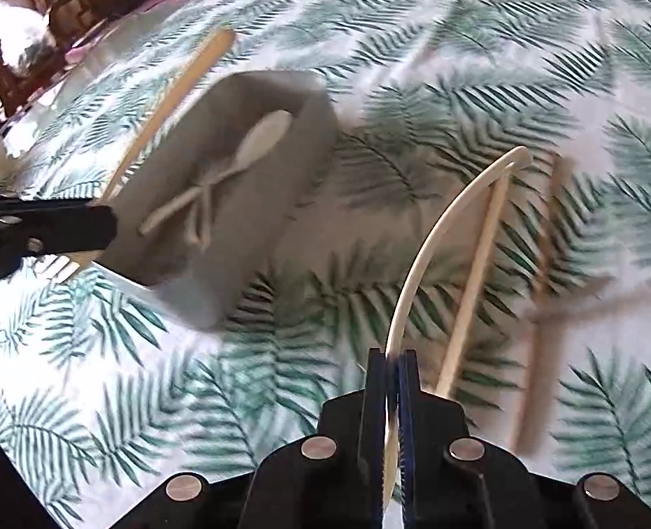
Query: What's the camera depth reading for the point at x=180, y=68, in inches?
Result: around 21.4 in
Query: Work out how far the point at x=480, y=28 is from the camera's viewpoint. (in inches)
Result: around 15.5 in
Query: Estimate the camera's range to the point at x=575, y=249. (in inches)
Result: around 8.9 in
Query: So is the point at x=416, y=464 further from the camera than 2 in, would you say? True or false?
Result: true
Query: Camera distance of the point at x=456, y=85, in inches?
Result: around 13.5 in
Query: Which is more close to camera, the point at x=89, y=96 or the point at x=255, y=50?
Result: the point at x=255, y=50
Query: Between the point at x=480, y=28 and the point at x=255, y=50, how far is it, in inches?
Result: around 10.9 in
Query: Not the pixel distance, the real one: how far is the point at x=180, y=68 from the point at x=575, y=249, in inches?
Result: around 21.6 in
